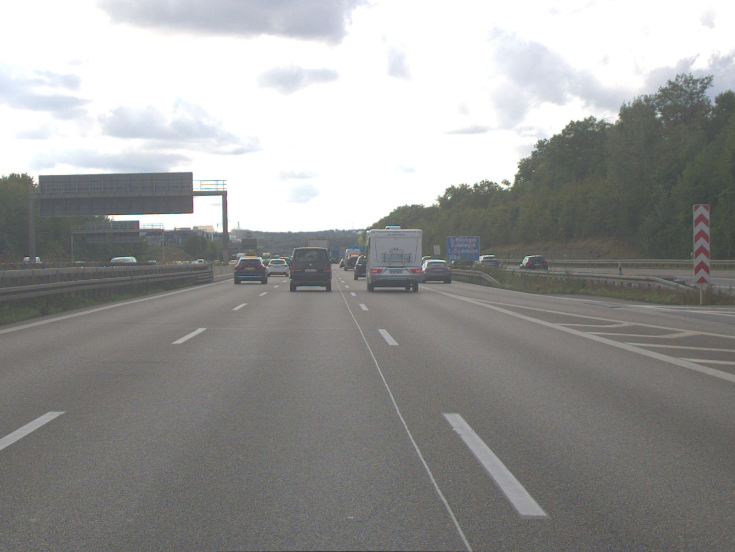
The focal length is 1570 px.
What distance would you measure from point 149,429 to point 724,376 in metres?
8.98

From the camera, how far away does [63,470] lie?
36.2 feet

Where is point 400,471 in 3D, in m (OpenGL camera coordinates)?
(0.23, -1.37, -11.07)

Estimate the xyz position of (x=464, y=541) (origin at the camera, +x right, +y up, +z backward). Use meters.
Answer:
(0.52, -1.41, -8.46)

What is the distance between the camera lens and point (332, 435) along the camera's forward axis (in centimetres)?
1315

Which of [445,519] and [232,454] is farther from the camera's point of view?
[232,454]

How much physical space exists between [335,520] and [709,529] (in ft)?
6.96

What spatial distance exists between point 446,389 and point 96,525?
361 inches

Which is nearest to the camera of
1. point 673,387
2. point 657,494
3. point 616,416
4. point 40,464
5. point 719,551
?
point 719,551

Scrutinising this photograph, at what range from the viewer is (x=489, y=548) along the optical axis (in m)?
8.24

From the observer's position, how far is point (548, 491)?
10189mm

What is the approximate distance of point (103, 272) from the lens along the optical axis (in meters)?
54.3

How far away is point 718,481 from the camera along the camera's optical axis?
35.9 ft

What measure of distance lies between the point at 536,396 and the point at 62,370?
6302 millimetres

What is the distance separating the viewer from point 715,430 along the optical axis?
45.6 feet

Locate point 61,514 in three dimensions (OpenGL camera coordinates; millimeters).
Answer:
(-1799, -1394, -9223)

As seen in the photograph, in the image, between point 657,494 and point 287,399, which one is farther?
point 287,399

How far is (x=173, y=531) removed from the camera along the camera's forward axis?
342 inches

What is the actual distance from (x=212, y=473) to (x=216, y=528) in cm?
217

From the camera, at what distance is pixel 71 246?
180ft

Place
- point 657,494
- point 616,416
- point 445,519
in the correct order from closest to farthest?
point 445,519 → point 657,494 → point 616,416

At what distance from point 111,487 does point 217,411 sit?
504 centimetres

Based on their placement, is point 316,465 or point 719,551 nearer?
point 719,551
